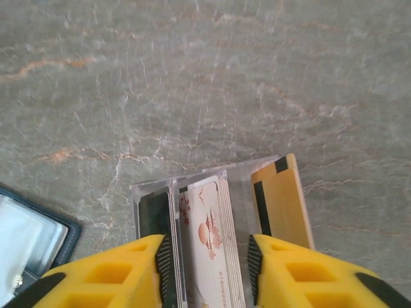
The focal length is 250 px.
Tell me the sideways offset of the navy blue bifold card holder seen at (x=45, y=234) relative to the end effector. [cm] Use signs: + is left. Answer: +13.5
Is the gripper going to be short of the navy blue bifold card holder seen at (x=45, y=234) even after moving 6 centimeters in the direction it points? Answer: yep
